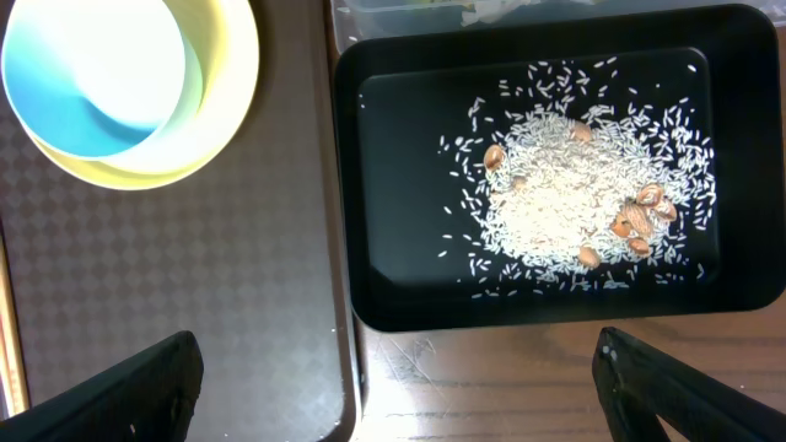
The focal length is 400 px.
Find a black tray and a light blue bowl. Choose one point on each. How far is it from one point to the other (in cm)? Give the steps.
Black tray: pixel (413, 79), depth ≈ 28.7 cm
Light blue bowl: pixel (93, 77), depth ≈ 29.5 cm
Difference across the image ≈ 23.8 cm
Depth difference = 29.5 − 28.7 = 0.8 cm
Straight-line distance = √(difference across the image² + depth difference²) = √(23.8² + 0.8²) = 23.8 cm
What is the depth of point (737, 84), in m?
0.26
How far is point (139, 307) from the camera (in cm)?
30.5
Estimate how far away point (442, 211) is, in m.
0.29
